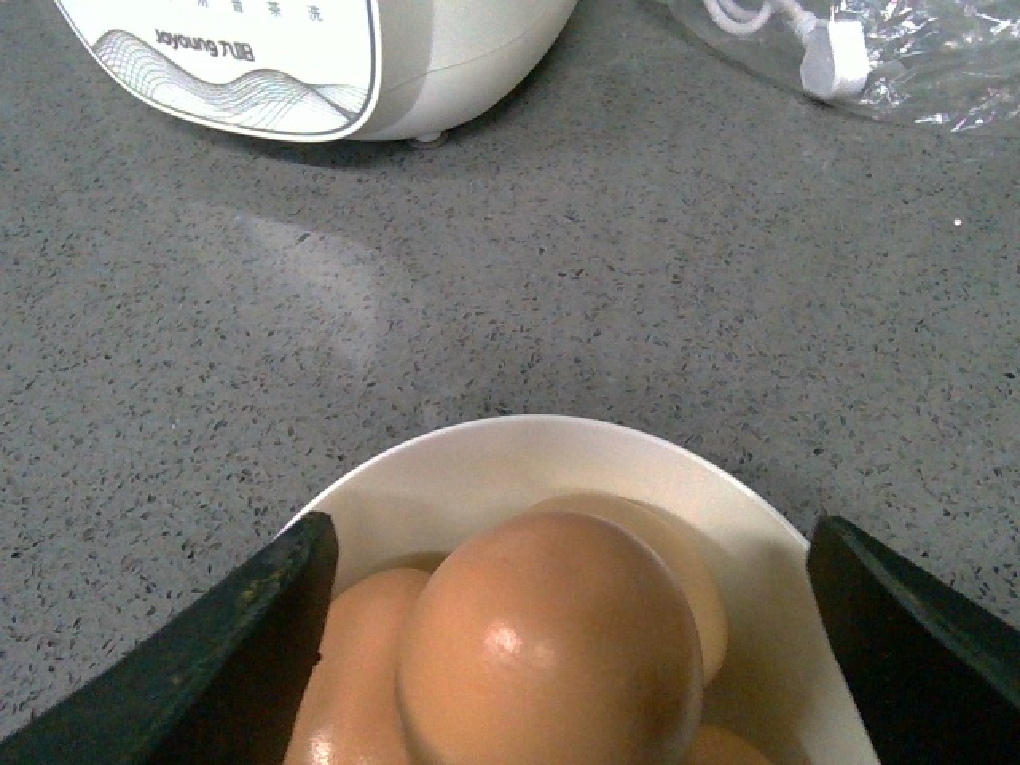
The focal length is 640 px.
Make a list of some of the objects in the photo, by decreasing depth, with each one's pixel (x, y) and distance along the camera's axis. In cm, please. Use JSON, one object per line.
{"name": "white power cable", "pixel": [835, 64], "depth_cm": 28.2}
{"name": "clear plastic bag", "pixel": [952, 66], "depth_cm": 27.1}
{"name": "white Joyoung kitchen appliance", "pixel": [295, 70], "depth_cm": 22.8}
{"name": "brown egg", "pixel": [673, 541], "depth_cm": 12.3}
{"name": "brown egg", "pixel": [348, 714], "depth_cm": 10.7}
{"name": "brown egg", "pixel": [555, 638], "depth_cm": 7.2}

